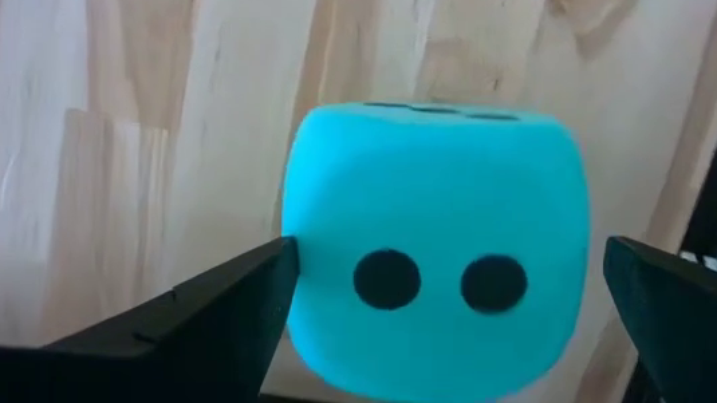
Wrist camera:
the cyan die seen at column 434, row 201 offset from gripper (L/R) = Left: 0.005 metres.
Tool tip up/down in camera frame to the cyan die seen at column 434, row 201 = Up.
